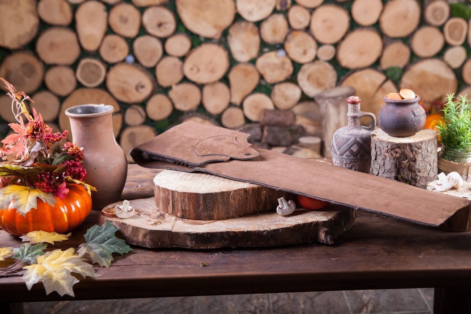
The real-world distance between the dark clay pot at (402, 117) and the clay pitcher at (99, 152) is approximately 0.66 meters.
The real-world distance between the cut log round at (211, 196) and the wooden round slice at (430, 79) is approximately 1.42 meters.
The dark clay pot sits 1.61 meters from the camera.
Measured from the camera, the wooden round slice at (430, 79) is 2.66 meters away.
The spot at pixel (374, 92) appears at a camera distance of 2.65 meters.
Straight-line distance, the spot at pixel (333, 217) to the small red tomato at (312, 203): 0.06 meters.
